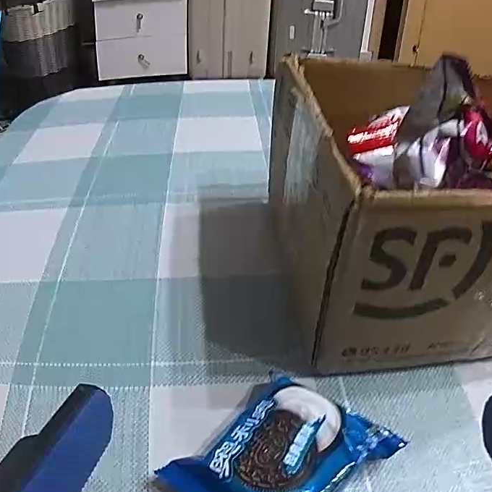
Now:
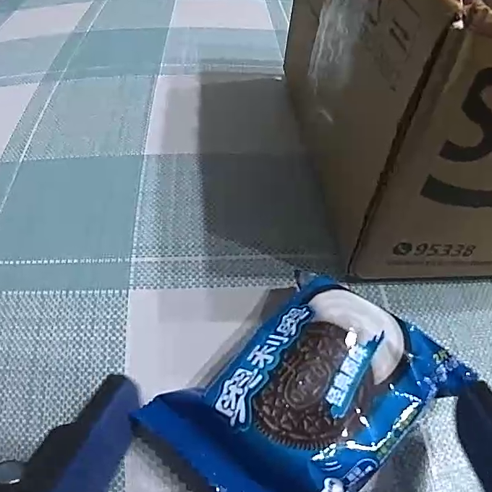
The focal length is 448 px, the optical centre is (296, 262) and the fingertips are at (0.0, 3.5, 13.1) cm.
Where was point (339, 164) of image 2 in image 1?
[301, 291]
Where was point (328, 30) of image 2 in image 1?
[291, 177]
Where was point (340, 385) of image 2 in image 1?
[293, 451]
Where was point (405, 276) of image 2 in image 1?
[359, 370]
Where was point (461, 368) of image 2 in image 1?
[392, 438]
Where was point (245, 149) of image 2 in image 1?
[237, 271]
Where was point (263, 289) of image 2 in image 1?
[249, 384]
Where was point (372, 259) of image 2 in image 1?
[328, 360]
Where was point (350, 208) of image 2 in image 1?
[307, 326]
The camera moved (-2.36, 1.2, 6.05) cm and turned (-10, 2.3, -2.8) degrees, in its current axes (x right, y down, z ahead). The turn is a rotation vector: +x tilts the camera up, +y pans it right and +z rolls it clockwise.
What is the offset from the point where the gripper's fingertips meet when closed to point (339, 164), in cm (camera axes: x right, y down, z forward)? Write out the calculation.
Same point in image 1: (301, 291)
Lens distortion: small
Without the rotation = (301, 291) rotated by (10, -2.3, 2.8) degrees = (283, 212)
Disparity in x = 283 − 339 = -56 px
Pixels from centre = 283 − 296 = -13 px
Depth = (focal length × move right − pixels from centre × move ahead) ÷ disparity = (448 × (-2.36) − (-13) × 6.05) ÷ (-56) = (-1057.28 − (-78.65)) ÷ (-56) = -978.63 ÷ (-56) = 17.5 cm
Right of the camera = (x − centre x) × depth ÷ focal length = (339 − 296) × 17.5 ÷ 448 = 1.7 cm
Down from the camera = (y − centre y) × depth ÷ focal length = (164 − 262) × 17.5 ÷ 448 = -3.8 cm
Offset = (right, down, depth) − fingertips = (1.7, -3.8, 17.5) − (0.0, 3.5, 13.1) = (1.7, -7.3, 4.4) cm
Between the fingers? no
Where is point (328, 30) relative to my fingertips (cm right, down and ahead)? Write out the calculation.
Same point in image 1: (291, 177)
Lens distortion: too large to triangulate
Depth by eye ≈ 18.5 cm
Right of the camera ≈ 1.4 cm
Down from the camera ≈ -10.6 cm
Offset = (right, down, depth) − fingertips = (1.4, -10.6, 18.5) − (0.0, 3.5, 13.1) = (1.4, -14.1, 5.4) cm
Between the fingers? no
